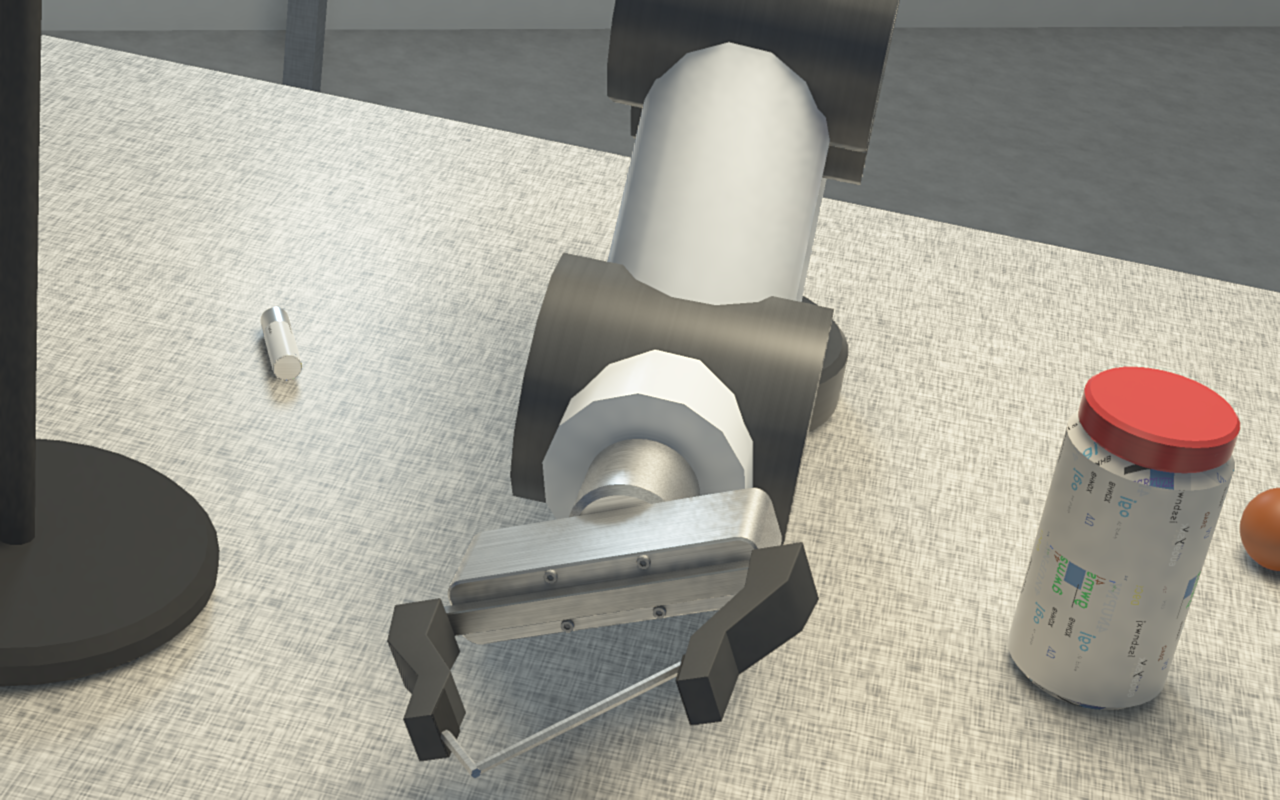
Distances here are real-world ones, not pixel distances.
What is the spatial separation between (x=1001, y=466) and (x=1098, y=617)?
0.206m

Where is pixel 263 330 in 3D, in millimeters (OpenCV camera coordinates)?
(-188, -35, 1077)

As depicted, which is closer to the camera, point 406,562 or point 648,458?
point 648,458

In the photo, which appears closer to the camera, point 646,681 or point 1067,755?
point 646,681

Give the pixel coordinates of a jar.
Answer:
[1123, 537]

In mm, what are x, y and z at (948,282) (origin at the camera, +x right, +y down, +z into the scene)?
(180, -69, 1263)

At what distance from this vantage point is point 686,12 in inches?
34.21

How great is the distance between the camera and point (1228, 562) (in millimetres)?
1032

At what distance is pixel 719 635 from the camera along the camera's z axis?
68.6 centimetres

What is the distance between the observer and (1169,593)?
0.879 meters

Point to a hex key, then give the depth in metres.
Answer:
(556,728), 0.678 metres

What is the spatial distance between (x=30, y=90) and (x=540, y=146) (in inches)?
23.19

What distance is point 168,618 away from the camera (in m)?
0.849

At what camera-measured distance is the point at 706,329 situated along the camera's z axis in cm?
83.7

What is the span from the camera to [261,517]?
94.6 centimetres

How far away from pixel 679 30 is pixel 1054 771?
334 millimetres

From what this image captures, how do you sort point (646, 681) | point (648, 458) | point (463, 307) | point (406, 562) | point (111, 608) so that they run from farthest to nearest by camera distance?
point (463, 307)
point (406, 562)
point (111, 608)
point (648, 458)
point (646, 681)

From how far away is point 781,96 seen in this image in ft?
2.850

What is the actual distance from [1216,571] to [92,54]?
0.776 metres
